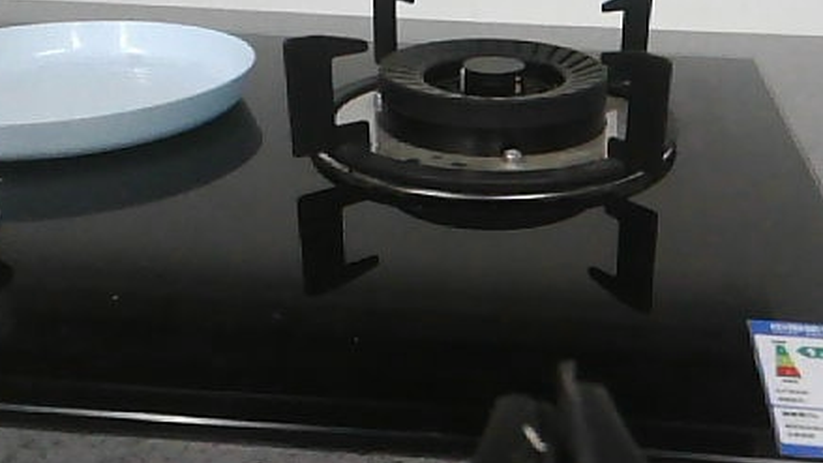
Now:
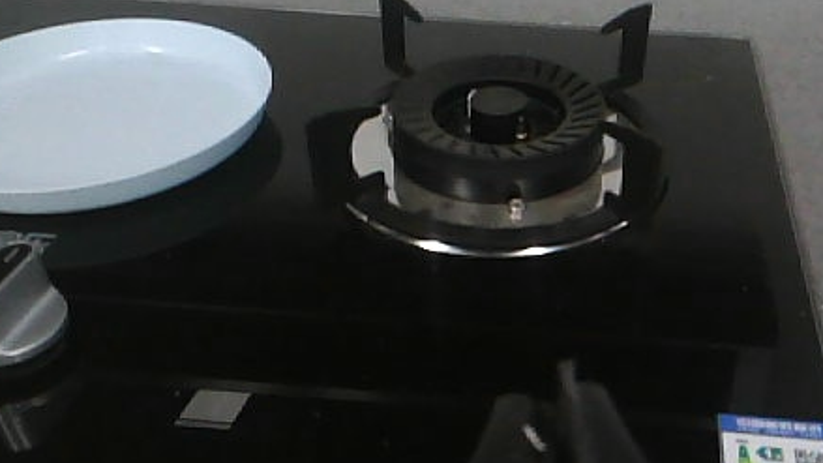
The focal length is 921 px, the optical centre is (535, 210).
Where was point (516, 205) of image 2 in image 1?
[512, 154]
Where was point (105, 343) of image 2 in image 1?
[40, 263]
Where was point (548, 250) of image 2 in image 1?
[547, 195]
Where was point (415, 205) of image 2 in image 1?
[402, 155]
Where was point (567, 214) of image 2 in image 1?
[568, 164]
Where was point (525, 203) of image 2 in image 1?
[522, 154]
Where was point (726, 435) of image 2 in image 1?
[759, 337]
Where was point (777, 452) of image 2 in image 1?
[821, 351]
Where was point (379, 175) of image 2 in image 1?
[363, 125]
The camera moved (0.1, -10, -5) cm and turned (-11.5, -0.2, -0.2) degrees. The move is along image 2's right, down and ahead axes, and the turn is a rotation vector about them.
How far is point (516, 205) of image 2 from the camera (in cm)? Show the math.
Same point in image 1: (512, 154)
Lens distortion: small
With the camera's turn undone = (512, 154) rotated by (11.5, 0.2, 0.2) degrees = (515, -36)
Shift in y = -36 − 205 = -241 px
Pixels from centre = -36 − 210 = -246 px
Depth = (focal length × move down − pixels from centre × move ahead) / shift = (921 × (-10) − (-246) × (-5)) / (-241) = (-9210 − 1230) / (-241) = -10440 / (-241) = 43.3 cm
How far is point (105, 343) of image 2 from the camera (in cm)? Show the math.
Same point in image 1: (40, 263)
Lens distortion: small
With the camera's turn undone = (40, 263) rotated by (11.5, 0.2, 0.2) degrees = (40, 76)
Shift in y = 76 − 343 = -267 px
Pixels from centre = 76 − 210 = -134 px
Depth = (focal length × move down − pixels from centre × move ahead) / shift = (921 × (-10) − (-134) × (-5)) / (-267) = (-9210 − 670) / (-267) = -9880 / (-267) = 37.0 cm
